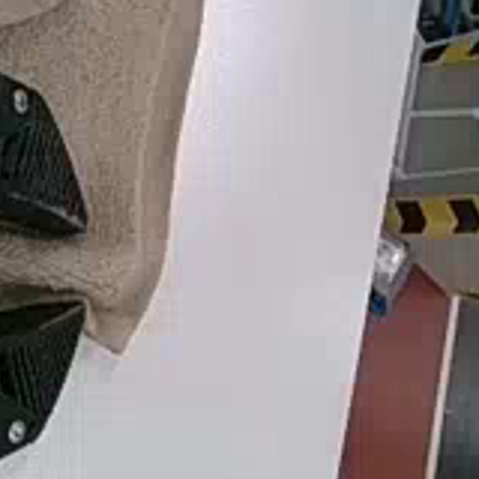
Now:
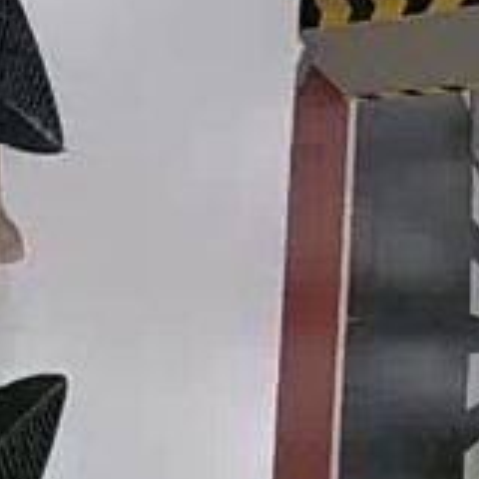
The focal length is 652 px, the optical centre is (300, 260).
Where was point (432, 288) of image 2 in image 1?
out of view
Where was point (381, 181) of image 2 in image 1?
out of view
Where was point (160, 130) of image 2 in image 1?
out of view
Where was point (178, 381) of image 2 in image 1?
out of view
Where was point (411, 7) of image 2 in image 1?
out of view
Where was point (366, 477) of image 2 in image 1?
out of view
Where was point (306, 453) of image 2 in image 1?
out of view
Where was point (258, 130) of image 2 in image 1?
out of view
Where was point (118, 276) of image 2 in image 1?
out of view
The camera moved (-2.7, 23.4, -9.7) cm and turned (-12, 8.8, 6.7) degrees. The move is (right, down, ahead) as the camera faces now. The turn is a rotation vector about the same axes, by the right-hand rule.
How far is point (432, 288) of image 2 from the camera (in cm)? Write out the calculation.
Match in image 1: out of view, so can't triangulate
Depth ≈ 488.5 cm
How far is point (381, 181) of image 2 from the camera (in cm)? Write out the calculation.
Match in image 1: out of view, so can't triangulate
Depth ≈ 365.7 cm
